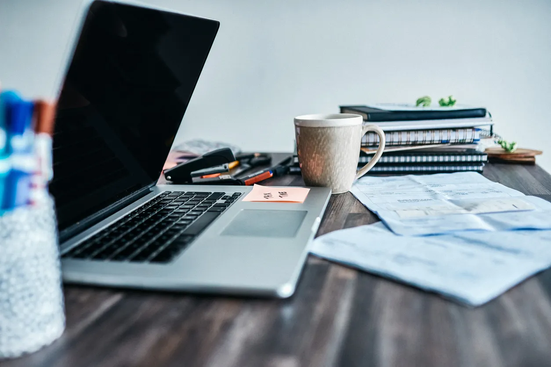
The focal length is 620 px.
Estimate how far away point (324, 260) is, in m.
0.59
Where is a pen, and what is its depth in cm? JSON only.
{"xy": [247, 178], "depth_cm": 85.2}
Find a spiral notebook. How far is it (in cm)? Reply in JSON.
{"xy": [429, 156], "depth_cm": 90.3}
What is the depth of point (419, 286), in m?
0.53
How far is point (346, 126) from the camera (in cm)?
77.0
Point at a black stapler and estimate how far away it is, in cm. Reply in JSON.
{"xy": [197, 165], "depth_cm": 87.5}
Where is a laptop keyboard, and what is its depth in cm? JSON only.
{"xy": [156, 229], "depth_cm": 62.4}
